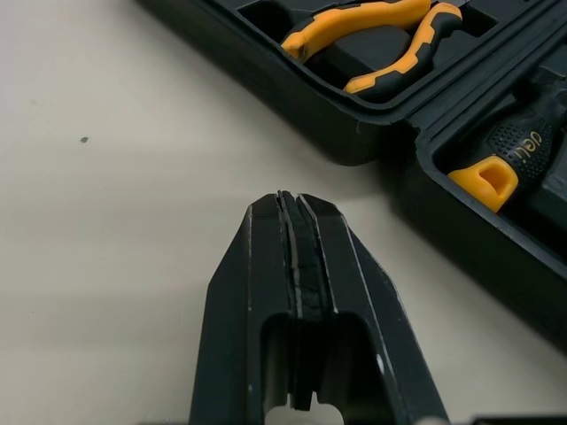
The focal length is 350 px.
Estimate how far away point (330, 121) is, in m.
0.133
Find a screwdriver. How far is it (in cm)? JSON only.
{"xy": [510, 158], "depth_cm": 12.1}
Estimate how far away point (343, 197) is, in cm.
12.9
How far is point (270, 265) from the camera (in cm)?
6.1
